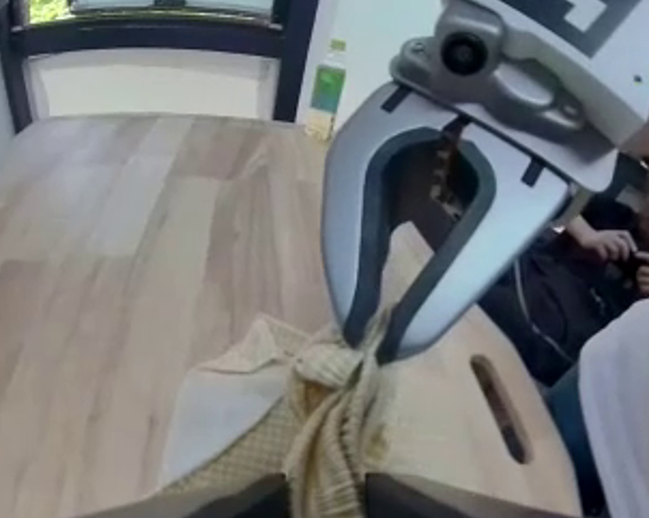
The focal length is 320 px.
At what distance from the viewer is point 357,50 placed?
100.4 cm

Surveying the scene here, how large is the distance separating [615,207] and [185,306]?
3.934 feet

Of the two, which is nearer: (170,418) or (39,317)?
(170,418)

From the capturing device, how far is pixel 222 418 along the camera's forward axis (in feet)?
0.662

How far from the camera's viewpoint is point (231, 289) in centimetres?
31.0

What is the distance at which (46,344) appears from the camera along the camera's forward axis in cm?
21.7

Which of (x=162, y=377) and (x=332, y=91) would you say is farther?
(x=332, y=91)

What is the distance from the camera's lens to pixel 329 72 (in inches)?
24.16

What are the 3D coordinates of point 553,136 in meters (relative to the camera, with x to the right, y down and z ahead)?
(0.089, -0.051, 0.112)

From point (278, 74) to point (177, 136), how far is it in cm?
52.0

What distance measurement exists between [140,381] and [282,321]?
13.3 centimetres

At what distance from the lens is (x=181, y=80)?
0.966 metres

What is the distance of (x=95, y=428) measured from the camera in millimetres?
178

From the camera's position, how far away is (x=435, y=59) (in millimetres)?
119

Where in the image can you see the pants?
(325,463)

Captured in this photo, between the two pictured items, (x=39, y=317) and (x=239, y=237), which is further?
(x=239, y=237)

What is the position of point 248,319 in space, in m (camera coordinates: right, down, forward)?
(-0.070, 0.054, 0.286)

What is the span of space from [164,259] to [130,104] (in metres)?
0.970
